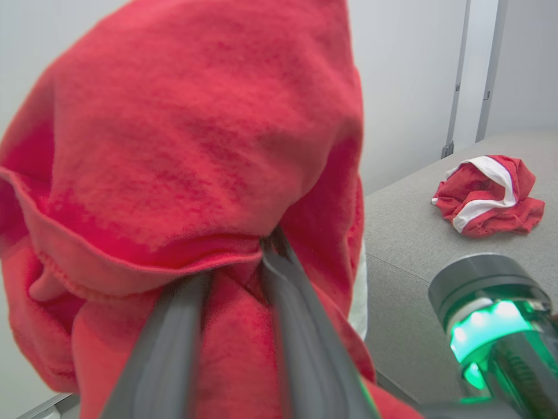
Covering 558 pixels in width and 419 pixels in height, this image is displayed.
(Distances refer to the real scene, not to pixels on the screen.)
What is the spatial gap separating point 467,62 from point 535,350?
62.28 inches

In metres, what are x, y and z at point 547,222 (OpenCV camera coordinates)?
(0.450, 0.022, 0.512)

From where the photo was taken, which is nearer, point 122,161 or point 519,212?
point 122,161

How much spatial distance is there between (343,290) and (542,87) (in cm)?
150.6

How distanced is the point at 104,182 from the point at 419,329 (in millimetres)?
508

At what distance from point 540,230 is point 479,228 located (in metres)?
0.108

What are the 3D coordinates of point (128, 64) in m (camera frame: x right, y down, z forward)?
(-0.037, -0.036, 0.065)

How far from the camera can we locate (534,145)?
2.835 feet

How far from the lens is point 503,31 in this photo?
1.173 meters

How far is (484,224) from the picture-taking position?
486mm

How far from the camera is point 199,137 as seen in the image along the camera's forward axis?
6.9cm

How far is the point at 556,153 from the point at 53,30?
3.770 ft

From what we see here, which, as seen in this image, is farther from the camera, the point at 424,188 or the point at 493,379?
the point at 424,188

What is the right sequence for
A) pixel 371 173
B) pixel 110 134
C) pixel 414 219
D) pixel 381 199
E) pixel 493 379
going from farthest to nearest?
1. pixel 371 173
2. pixel 381 199
3. pixel 414 219
4. pixel 493 379
5. pixel 110 134

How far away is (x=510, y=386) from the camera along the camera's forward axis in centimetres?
10.4

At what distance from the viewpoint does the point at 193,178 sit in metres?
0.070

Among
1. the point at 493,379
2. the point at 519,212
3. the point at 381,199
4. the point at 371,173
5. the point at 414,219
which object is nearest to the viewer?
the point at 493,379

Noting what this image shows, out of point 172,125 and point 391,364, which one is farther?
point 391,364

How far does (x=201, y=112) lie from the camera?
0.225ft

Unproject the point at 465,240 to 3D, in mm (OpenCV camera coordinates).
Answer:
(304, 51, 498)

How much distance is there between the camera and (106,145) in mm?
66

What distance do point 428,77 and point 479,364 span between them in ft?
4.268

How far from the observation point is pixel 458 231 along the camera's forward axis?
19.82 inches
